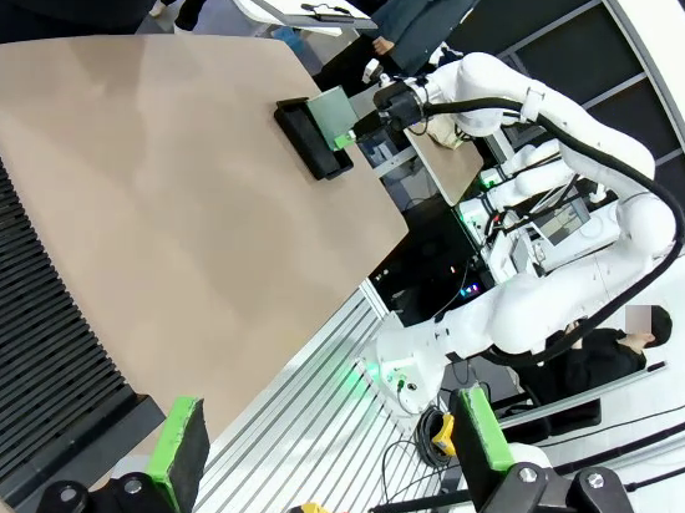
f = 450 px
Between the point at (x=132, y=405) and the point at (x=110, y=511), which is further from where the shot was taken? The point at (x=132, y=405).
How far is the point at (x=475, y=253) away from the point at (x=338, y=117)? 1243 mm.
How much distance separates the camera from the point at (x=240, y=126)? 774 mm.
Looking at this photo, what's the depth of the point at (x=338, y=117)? 938 mm.
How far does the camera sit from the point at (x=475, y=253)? 1986 mm.
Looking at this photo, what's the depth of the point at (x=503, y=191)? 1929 mm.
